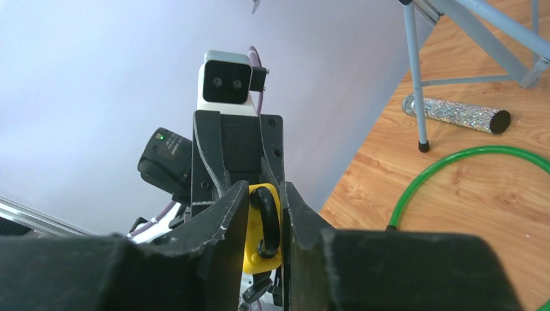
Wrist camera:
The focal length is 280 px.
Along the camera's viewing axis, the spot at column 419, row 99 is 46.9 cm out.
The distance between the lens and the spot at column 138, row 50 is 66.4 cm.
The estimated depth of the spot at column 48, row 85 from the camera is 63.8 cm.
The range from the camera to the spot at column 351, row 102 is 79.9 cm.
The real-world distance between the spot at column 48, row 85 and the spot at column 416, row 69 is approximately 77.3 cm.
